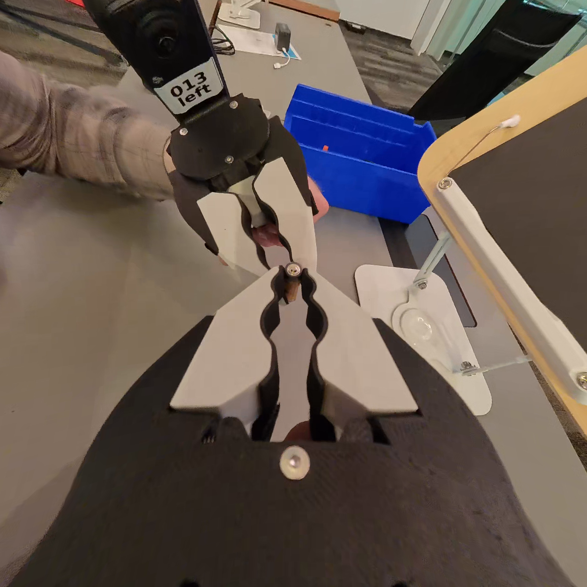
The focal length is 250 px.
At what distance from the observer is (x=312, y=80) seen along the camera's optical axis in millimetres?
877

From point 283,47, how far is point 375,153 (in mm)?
765

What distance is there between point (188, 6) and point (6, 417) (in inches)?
13.46

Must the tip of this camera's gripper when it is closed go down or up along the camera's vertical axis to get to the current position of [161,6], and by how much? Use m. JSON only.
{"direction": "up", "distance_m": 0.107}

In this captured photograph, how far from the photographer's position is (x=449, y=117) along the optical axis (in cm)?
113.0

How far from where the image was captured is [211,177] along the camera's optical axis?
16.8 cm

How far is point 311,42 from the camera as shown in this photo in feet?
3.52

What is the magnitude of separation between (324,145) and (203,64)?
1.550ft

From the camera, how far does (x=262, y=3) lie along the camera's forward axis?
120.8cm

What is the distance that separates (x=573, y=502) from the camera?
0.29 meters

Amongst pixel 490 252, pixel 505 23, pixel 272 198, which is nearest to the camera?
pixel 272 198

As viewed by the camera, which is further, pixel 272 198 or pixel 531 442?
pixel 531 442

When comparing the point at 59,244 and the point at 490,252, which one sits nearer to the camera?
the point at 490,252

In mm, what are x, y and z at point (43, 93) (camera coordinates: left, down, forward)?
(265, -211, 261)

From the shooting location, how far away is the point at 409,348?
8.2 cm

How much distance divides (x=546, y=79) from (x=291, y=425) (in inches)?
16.94

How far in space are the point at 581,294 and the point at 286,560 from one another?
0.26 m

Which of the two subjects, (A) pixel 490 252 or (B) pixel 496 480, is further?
(A) pixel 490 252

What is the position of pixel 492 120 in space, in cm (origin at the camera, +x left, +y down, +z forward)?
(-20.6, -17.8, 25.5)

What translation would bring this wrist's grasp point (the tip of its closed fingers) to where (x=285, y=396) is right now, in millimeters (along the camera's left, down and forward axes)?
(10, 133, 131)

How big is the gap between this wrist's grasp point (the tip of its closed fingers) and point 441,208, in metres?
0.20

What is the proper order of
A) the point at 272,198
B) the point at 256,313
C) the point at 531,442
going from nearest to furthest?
the point at 256,313 < the point at 272,198 < the point at 531,442

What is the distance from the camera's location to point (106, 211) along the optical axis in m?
0.36

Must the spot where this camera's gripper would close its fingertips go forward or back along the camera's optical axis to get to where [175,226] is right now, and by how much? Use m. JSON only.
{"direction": "forward", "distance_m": 0.218}

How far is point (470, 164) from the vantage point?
0.822 feet

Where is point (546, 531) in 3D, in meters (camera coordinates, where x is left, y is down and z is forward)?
(-0.276, 0.259, 0.269)

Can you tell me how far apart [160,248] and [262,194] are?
0.25 m
